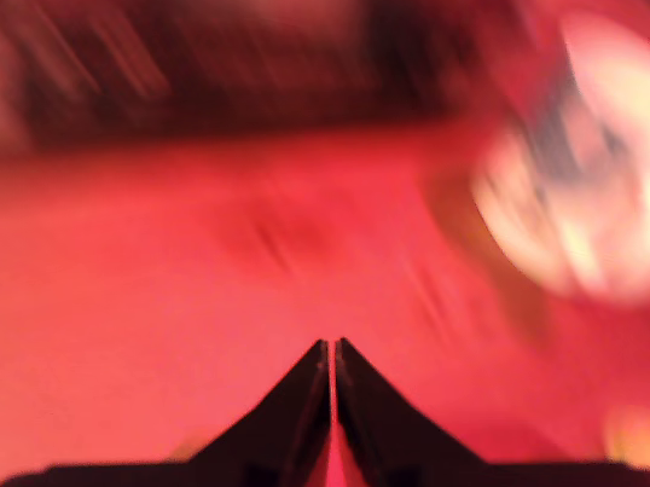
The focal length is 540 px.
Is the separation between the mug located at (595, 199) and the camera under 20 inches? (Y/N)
Y
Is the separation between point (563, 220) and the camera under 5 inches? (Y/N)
N
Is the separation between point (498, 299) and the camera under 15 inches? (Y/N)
Y
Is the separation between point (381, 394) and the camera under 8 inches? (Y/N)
Y
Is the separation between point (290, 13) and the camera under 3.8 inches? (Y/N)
N
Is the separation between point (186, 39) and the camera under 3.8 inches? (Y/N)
N
